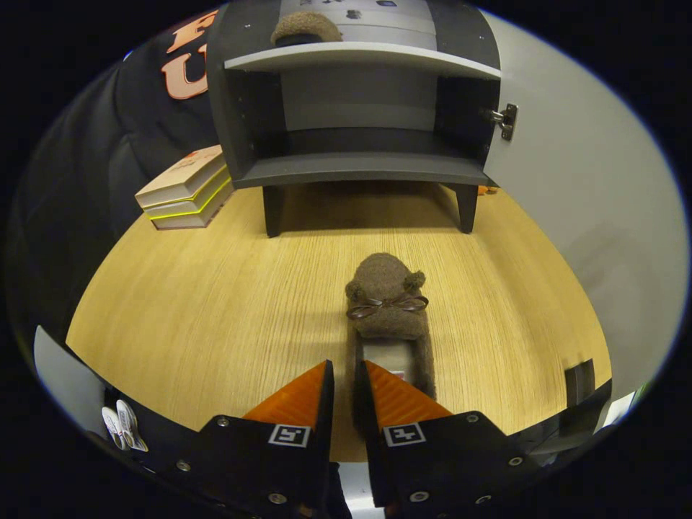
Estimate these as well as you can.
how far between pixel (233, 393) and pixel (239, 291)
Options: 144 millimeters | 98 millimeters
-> 144 millimeters
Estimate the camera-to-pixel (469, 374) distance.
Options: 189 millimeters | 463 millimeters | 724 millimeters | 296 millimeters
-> 189 millimeters
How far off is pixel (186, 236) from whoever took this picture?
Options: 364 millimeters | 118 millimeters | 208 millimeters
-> 364 millimeters
